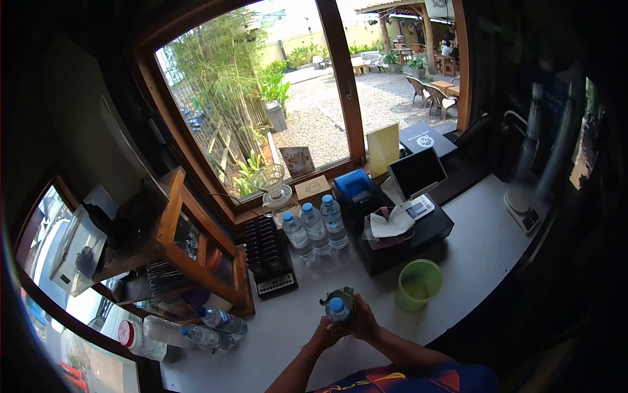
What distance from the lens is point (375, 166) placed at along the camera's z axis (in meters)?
0.771

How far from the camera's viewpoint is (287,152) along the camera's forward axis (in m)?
0.942

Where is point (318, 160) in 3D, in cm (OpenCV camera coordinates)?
(10.1, -48.0, 314.9)

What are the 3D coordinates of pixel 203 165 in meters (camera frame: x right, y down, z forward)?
(-0.441, -0.104, 0.734)

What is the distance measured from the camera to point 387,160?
77.9 cm

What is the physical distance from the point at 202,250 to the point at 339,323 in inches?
17.64

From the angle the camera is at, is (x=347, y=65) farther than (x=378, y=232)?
Yes

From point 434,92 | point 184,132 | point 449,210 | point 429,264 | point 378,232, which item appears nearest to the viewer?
point 429,264

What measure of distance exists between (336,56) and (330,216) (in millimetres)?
568

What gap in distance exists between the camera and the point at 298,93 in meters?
6.765

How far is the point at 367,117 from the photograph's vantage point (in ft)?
12.708

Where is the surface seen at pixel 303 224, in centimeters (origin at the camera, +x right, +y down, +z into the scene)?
(-2.7, 10.4, 62.9)

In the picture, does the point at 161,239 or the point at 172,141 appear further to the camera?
the point at 172,141

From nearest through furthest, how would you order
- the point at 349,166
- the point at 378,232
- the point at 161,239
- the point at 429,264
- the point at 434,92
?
the point at 161,239
the point at 429,264
the point at 378,232
the point at 349,166
the point at 434,92

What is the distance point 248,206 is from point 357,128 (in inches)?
22.74

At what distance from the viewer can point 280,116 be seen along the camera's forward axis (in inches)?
160.24

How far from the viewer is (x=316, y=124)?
4.213m

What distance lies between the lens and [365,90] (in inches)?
200.76

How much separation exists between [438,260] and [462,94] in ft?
3.170

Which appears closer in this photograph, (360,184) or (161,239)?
(161,239)

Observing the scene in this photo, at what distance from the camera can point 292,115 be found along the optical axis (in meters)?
4.955

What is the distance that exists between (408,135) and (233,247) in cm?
104.3

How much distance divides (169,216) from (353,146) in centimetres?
76.8
